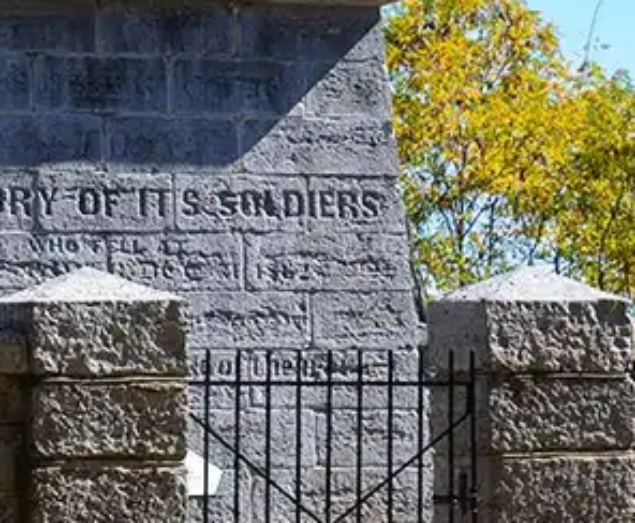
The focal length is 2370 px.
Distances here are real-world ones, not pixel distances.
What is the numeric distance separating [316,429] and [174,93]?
1876 mm

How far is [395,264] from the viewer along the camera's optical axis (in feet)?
40.6

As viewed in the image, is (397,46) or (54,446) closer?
(54,446)

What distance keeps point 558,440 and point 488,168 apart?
47.8ft

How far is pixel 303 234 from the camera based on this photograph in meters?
12.3

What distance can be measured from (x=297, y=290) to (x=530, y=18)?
1362 centimetres

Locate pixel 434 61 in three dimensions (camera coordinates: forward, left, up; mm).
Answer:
(24395, -1195, 2052)

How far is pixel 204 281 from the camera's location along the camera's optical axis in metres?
12.1

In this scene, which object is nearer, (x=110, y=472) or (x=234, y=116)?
(x=110, y=472)

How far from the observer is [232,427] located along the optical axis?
12170 mm

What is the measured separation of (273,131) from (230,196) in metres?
0.41

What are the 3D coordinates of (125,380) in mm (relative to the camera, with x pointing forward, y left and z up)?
(9159, 742, -461)

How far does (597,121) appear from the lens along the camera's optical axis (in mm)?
24756

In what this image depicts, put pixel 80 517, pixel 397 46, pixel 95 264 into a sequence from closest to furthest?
pixel 80 517 < pixel 95 264 < pixel 397 46

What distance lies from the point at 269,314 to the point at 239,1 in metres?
1.63

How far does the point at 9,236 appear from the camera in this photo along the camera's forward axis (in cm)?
1190

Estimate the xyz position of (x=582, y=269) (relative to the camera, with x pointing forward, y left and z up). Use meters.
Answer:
(25.39, -2.82, -0.08)

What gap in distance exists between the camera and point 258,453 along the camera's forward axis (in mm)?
12151

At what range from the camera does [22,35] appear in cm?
1202

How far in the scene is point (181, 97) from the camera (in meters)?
12.2

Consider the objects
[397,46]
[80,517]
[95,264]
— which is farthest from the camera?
[397,46]

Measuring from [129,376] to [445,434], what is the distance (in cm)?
142

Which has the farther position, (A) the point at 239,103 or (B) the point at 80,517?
(A) the point at 239,103
